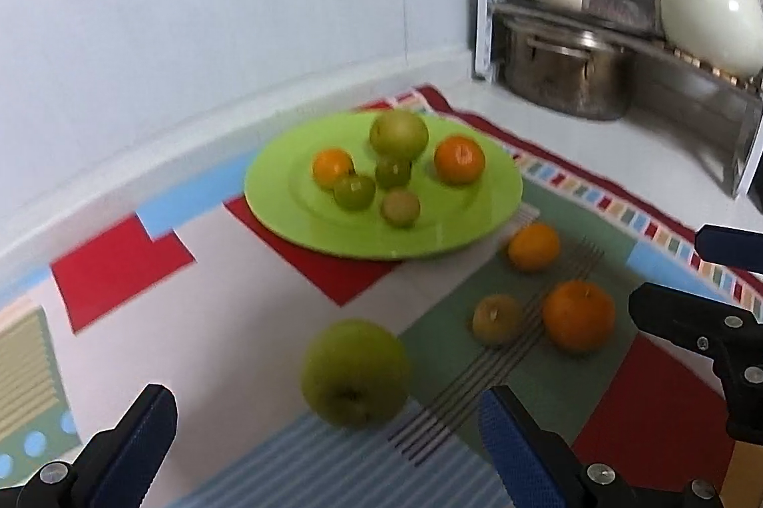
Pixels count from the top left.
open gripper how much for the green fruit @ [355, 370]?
4.5 centimeters
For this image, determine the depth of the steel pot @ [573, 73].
38.0 centimeters
